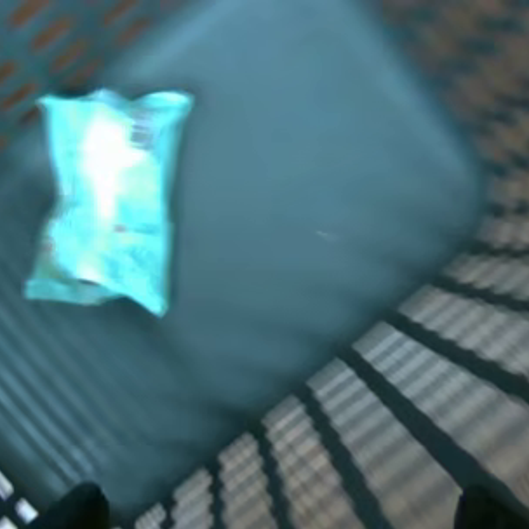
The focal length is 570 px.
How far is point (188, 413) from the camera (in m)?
0.366
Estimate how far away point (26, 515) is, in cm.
34.0
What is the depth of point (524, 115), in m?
0.293
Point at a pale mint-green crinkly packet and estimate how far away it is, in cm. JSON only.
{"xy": [103, 260], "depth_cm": 33.7}
